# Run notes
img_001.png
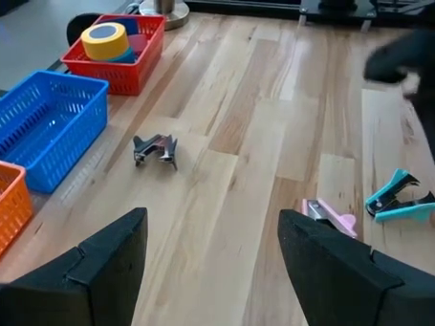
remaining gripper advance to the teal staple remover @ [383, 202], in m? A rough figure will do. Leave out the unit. 0.17
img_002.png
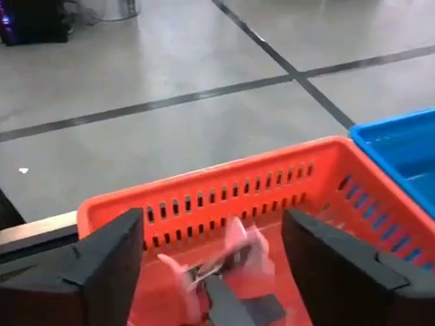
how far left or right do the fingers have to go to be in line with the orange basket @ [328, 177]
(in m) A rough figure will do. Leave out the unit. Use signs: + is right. 0.07
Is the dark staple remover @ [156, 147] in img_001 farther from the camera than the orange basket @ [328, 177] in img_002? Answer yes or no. yes
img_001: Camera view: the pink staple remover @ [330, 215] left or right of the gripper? right
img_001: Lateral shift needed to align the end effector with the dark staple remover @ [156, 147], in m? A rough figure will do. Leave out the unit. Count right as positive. -0.04
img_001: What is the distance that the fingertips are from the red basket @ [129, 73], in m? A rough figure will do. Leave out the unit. 0.35
